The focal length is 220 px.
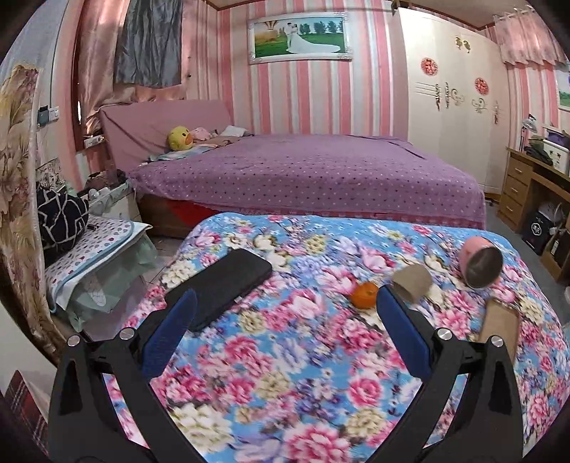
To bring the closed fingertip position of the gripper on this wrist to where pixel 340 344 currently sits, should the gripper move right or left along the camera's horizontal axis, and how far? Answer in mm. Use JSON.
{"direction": "right", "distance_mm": 62}

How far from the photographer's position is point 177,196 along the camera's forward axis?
1.109 meters

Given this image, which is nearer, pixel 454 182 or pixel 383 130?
pixel 454 182

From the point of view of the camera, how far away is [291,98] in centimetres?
250.1

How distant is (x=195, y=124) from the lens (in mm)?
1983

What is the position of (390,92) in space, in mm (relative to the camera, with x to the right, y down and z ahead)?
(1341, -1704, 2188)

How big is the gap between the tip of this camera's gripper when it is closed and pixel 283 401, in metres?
0.131

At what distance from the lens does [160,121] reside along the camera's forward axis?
150.3 centimetres

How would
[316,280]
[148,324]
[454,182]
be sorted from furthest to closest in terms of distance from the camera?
[454,182] → [316,280] → [148,324]

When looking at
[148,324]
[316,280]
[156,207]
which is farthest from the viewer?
[156,207]

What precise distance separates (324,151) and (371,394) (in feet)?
4.071

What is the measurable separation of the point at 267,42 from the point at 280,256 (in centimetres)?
304.3

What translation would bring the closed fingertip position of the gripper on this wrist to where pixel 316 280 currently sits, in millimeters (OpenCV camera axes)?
(46, 41, 173)

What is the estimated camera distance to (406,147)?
151.5 cm

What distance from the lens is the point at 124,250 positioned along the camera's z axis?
0.506 meters

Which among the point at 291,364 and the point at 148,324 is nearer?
the point at 148,324

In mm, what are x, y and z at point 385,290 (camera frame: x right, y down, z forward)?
(51, 32, 99)

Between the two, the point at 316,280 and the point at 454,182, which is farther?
the point at 454,182

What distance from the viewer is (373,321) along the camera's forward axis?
0.234 meters

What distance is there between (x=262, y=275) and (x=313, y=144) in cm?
140.6

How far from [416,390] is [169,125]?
215.5 cm

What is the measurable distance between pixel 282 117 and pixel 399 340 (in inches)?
116.74

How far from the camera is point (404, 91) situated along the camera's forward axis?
1798mm

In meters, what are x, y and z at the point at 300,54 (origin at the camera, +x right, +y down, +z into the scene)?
(0.204, -2.187, 2.161)

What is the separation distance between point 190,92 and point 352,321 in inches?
104.19

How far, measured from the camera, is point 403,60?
159.8cm

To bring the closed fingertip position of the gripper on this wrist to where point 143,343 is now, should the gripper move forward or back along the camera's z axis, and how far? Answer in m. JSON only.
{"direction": "back", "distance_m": 0.071}
